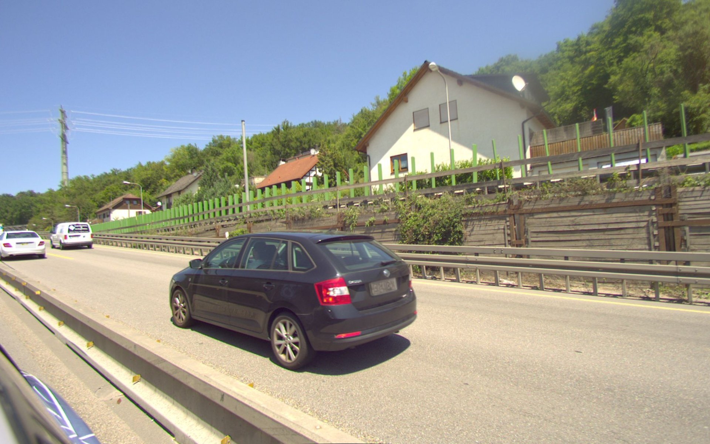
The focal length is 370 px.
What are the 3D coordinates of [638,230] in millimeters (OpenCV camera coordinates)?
(6238, 202, 7976)

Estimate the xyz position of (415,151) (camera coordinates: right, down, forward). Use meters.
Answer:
(4.68, -4.80, 26.18)

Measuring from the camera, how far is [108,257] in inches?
798

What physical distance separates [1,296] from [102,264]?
26.2 ft

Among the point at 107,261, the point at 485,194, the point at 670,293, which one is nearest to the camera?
the point at 670,293

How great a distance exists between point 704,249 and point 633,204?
1.42 meters

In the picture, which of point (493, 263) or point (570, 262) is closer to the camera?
point (493, 263)

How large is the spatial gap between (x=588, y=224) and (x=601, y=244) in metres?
0.50

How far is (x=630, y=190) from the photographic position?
8.08 meters

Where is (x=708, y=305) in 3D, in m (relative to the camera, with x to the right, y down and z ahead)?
(6.28, 1.43, 6.45)

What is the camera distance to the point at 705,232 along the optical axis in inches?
287

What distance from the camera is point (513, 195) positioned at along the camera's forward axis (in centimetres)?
970

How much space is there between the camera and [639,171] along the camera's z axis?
8555 mm

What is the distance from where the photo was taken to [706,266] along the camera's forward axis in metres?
6.39

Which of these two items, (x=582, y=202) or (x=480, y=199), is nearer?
(x=582, y=202)

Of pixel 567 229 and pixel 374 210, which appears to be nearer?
pixel 567 229

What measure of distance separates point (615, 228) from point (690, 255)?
166 cm

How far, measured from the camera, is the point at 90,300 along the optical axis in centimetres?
799

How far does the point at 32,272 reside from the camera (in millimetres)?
13745

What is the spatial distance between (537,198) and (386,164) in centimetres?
1872

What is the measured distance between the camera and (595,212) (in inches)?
334

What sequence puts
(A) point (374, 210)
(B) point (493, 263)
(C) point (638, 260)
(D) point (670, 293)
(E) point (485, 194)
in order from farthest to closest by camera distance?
(A) point (374, 210)
(E) point (485, 194)
(C) point (638, 260)
(D) point (670, 293)
(B) point (493, 263)

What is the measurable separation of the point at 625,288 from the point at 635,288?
210 millimetres
